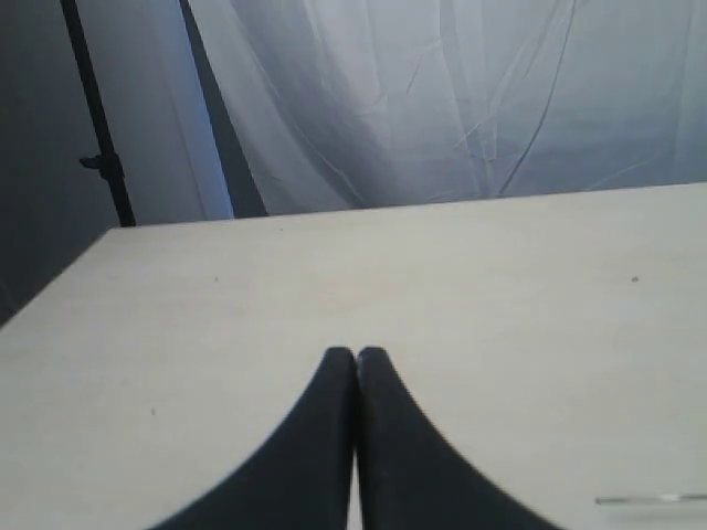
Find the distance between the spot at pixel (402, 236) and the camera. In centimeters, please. Around 62.0 centimeters
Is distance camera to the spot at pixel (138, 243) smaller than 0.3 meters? No
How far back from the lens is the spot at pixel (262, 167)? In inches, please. Around 38.4 inches
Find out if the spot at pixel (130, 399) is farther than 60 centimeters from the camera No
